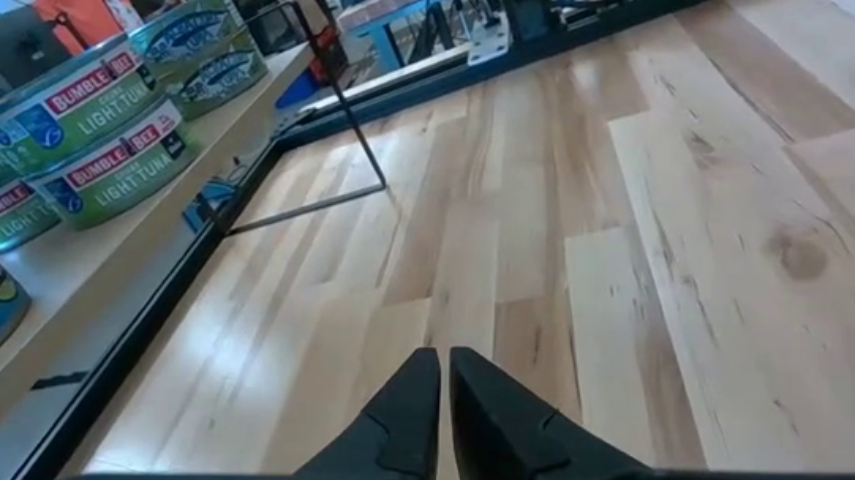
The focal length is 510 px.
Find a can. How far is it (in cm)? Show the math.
Location: (105, 182)
Edge pixels: (55, 206), (186, 130)
Apparent span = sqrt((186 - 55)^2 + (206 - 130)^2) = 151 px
True span ≈ 7.3 cm
Distance = focal length * true span / apparent span = 510 * 7.3 / 151 = 24.7 cm
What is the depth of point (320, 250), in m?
0.460
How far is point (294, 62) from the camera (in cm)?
39.3
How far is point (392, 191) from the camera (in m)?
0.487
